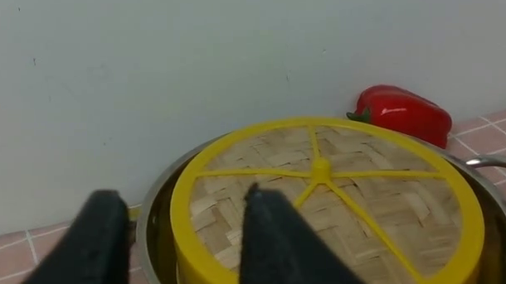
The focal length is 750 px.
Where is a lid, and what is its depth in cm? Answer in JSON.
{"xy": [378, 193], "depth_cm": 54.1}
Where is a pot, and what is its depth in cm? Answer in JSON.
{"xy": [503, 257], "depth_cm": 51.5}
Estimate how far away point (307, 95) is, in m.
0.724
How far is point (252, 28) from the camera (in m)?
0.671
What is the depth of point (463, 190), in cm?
54.4
